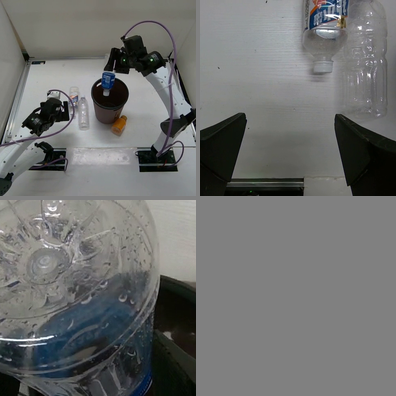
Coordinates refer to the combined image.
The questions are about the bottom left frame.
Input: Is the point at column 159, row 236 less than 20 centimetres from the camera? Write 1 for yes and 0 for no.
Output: 0
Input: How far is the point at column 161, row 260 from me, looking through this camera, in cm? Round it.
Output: That's 47 centimetres.
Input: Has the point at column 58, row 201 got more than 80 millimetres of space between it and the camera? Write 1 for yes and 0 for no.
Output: 1
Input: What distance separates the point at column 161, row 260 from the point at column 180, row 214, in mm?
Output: Approximately 71 millimetres.
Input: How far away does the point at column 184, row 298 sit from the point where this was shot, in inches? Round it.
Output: About 8 inches from the camera.
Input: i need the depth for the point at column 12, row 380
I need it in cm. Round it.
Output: About 13 centimetres from the camera.
